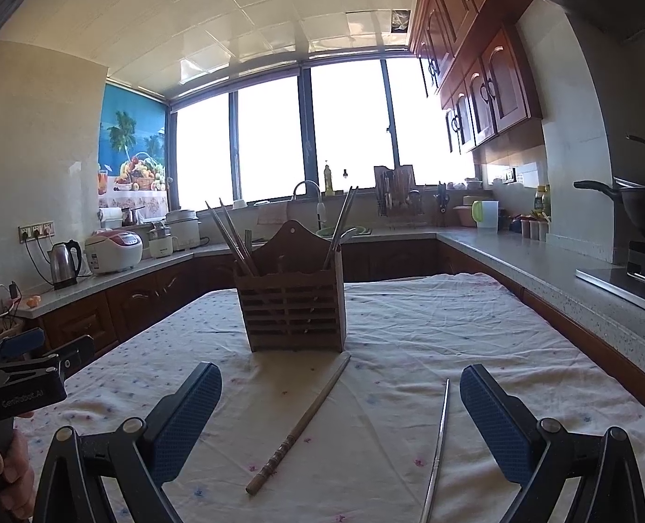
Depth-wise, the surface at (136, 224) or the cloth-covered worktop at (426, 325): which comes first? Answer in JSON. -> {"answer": "cloth-covered worktop at (426, 325)"}
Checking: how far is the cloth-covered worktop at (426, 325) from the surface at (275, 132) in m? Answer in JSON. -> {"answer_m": 2.21}
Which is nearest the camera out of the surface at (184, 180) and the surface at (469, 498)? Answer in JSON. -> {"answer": "surface at (469, 498)"}
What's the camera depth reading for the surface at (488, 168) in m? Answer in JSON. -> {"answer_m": 1.79}
